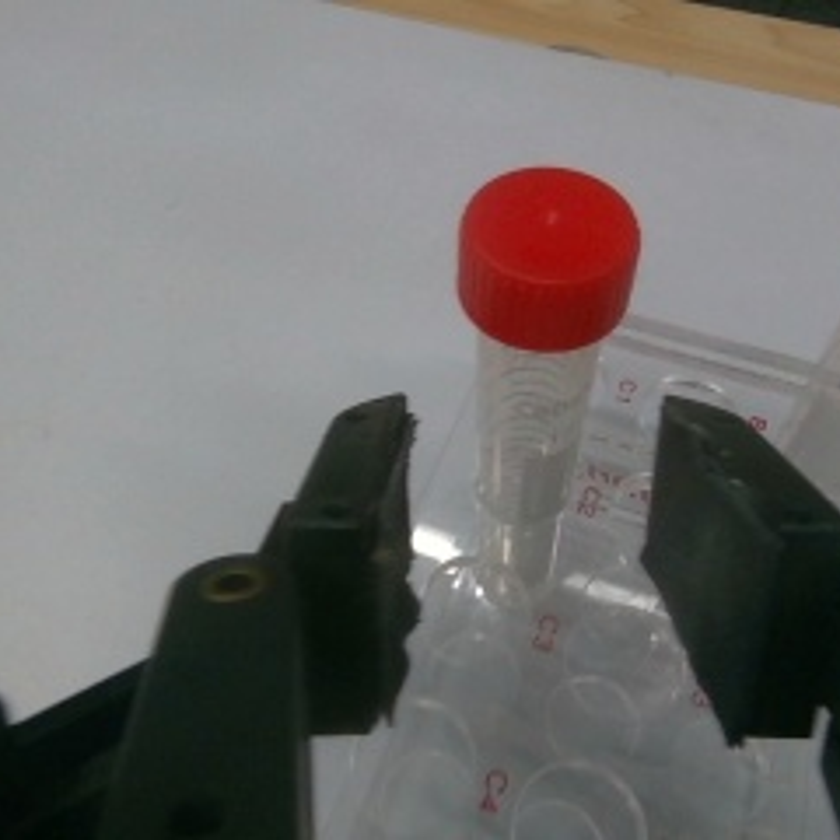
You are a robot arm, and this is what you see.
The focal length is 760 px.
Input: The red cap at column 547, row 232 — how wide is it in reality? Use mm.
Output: 19 mm
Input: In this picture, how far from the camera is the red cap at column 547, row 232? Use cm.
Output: 8.5 cm
